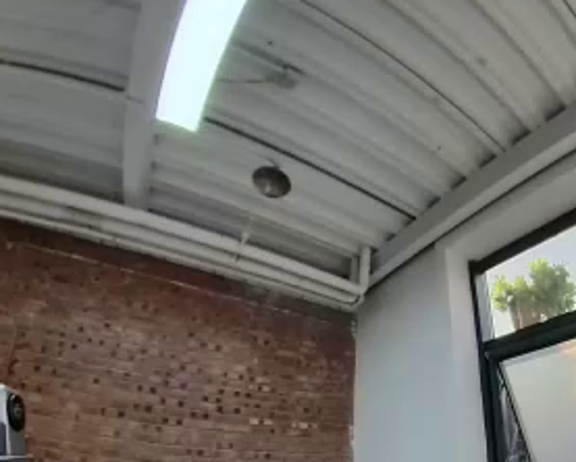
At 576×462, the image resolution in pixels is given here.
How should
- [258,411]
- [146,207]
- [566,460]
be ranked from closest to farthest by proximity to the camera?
[566,460]
[258,411]
[146,207]

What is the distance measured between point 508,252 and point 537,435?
1217 mm

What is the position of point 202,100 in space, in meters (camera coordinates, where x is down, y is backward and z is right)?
(-0.536, -1.407, -0.361)

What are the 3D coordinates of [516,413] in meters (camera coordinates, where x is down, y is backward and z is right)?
(1.036, -1.308, 1.330)

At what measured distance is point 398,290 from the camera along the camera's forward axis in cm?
226.1

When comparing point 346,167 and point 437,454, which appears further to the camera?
point 346,167

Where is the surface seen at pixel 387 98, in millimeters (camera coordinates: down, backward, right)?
(-692, -1605, 458)

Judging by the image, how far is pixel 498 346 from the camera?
4.728ft

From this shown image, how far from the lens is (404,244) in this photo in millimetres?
2207

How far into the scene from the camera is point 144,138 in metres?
1.90

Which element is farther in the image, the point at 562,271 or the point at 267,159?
the point at 267,159

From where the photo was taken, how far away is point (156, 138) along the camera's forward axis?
203.2 cm

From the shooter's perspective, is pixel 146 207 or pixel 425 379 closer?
pixel 425 379

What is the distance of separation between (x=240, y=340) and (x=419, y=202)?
1575mm

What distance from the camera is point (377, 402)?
194.7 cm

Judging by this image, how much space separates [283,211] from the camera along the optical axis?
7.923ft

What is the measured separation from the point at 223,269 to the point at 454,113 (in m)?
1.76

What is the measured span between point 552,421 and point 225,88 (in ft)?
8.35

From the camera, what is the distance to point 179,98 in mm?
1403

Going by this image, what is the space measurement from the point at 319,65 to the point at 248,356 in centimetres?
181.2

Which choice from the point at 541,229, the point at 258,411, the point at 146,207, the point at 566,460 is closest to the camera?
the point at 566,460

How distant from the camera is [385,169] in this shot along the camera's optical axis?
1.96 m

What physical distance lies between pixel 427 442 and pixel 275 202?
73.45 inches
